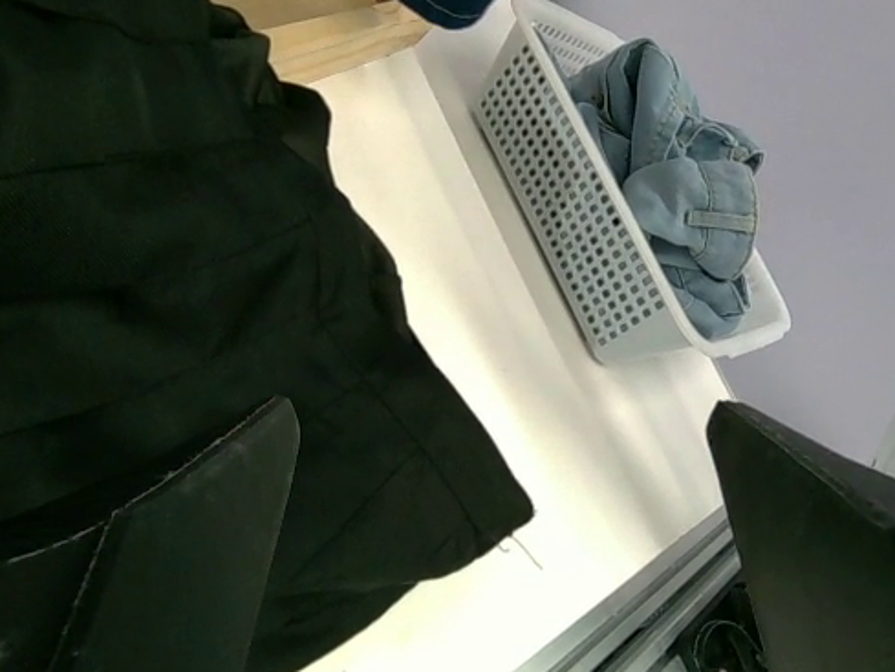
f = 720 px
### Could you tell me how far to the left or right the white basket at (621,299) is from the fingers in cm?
Taken left-right from the claw, the white basket is located 8.3 cm to the right.

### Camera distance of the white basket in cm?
The estimated depth of the white basket from the camera is 57.0 cm.

